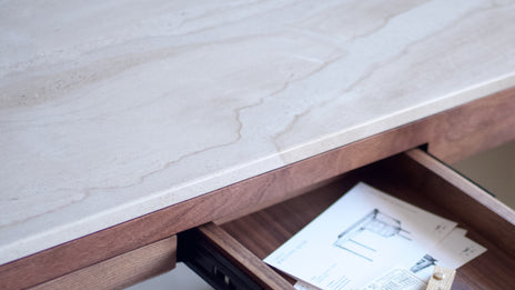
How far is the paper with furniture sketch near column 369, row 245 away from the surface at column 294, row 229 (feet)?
Around 0.3 ft

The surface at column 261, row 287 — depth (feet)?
Around 4.7 ft

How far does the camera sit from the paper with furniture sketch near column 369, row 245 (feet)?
Around 5.1 ft

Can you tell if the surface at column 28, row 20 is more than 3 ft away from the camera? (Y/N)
Y

